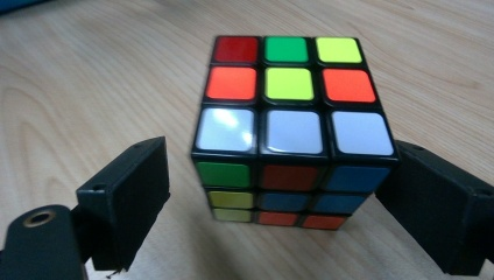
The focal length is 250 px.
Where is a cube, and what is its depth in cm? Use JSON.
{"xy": [291, 134], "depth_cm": 6.9}
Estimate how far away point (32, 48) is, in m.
0.191
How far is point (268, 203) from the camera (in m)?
0.089
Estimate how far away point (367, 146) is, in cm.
6.7
